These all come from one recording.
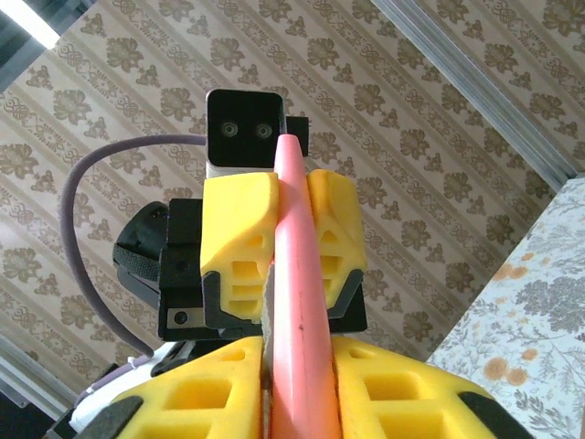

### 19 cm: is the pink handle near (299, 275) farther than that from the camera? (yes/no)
no

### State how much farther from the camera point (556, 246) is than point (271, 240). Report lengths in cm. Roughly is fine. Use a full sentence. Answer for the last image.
Relative to point (271, 240), point (556, 246) is further back by 53 cm.

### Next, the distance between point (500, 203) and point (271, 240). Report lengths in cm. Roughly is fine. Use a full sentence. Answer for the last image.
The Euclidean distance from point (500, 203) to point (271, 240) measures 83 cm.

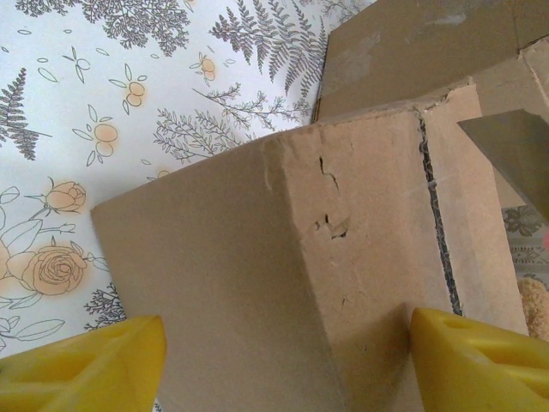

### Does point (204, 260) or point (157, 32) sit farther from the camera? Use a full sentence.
Of point (204, 260) and point (157, 32), the one with the larger depth is point (157, 32).

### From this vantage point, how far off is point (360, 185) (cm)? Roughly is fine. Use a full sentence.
Point (360, 185) appears at a camera distance of 8 cm.

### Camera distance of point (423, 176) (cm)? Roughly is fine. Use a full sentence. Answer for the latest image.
From where the picture was taken, point (423, 176) is about 11 cm away.

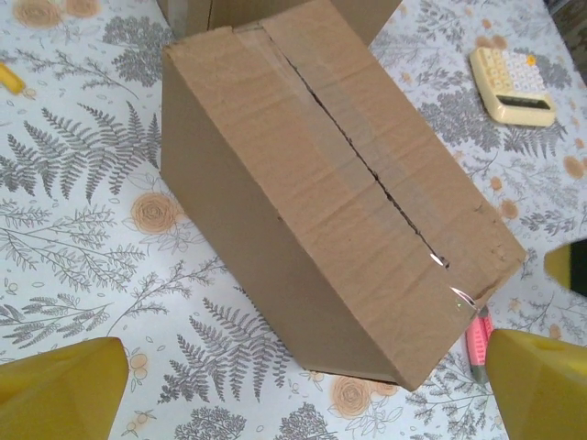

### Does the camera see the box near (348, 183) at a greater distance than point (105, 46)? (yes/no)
no

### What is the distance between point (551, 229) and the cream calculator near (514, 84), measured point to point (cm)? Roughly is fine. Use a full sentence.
The 3D distance between point (551, 229) and the cream calculator near (514, 84) comes to 22 cm.

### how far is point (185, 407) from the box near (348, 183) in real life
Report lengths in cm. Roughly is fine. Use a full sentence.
The distance from the box near (348, 183) to point (185, 407) is 23 cm.

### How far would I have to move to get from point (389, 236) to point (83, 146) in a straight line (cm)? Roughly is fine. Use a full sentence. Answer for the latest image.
The estimated distance from point (83, 146) to point (389, 236) is 29 cm.

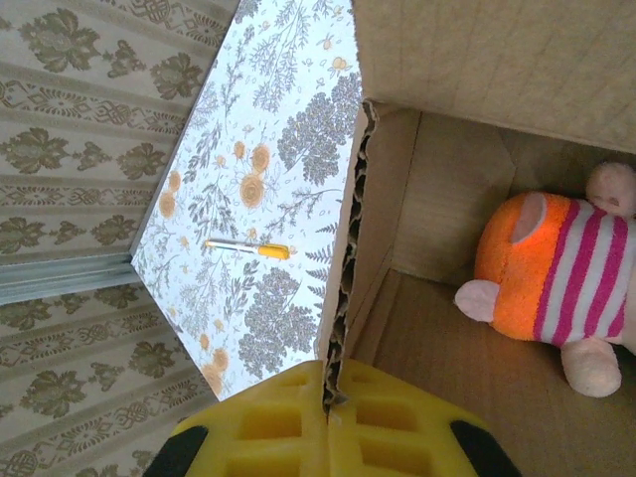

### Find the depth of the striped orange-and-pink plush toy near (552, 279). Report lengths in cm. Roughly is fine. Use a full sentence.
From where the picture was taken, the striped orange-and-pink plush toy near (552, 279) is about 18 cm away.

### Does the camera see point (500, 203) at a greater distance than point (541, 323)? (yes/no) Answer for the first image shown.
yes

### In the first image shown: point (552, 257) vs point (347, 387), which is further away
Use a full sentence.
Of point (552, 257) and point (347, 387), the one with the larger depth is point (552, 257).

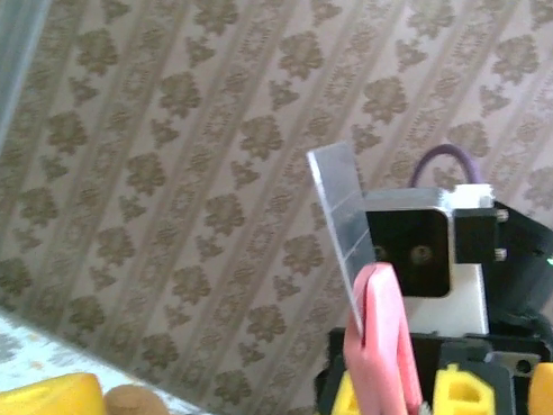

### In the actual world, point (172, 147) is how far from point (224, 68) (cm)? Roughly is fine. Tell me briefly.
Straight-line distance, point (172, 147) to point (224, 68): 15 cm.

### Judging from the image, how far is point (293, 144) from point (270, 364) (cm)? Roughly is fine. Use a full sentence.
Taking depth into account, point (293, 144) and point (270, 364) are 37 cm apart.

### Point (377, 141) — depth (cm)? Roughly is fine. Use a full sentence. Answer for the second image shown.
Looking through the camera, point (377, 141) is about 9 cm away.

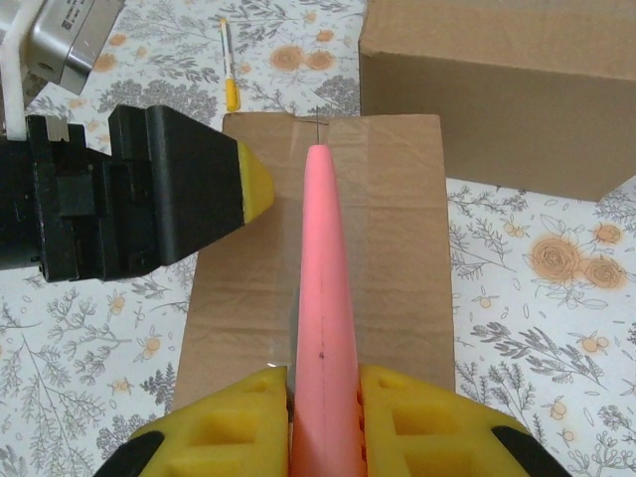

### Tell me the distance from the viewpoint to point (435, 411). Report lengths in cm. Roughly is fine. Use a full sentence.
In camera coordinates, point (435, 411) has a depth of 7 cm.

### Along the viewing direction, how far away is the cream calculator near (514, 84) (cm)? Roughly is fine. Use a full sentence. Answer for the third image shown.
The cream calculator near (514, 84) is at a depth of 53 cm.

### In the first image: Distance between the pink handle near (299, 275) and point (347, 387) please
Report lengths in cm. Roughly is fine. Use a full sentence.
The 3D distance between the pink handle near (299, 275) and point (347, 387) comes to 3 cm.

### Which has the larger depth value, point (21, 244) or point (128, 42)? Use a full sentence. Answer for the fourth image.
Comparing point (128, 42) and point (21, 244), the more distant object is point (21, 244).

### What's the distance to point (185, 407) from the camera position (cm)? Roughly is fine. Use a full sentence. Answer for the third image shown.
The estimated depth of point (185, 407) from the camera is 29 cm.

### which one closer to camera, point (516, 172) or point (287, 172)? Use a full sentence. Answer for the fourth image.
Of point (287, 172) and point (516, 172), the one nearer the lens is point (516, 172).

